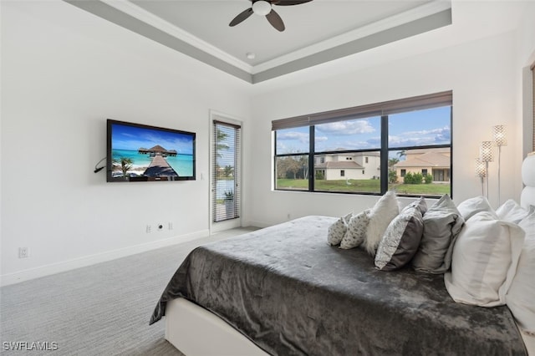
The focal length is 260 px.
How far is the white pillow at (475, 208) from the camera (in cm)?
167.0
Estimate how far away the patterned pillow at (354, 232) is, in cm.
187.5
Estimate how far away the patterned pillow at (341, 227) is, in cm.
196.1
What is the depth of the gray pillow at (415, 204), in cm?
172.7
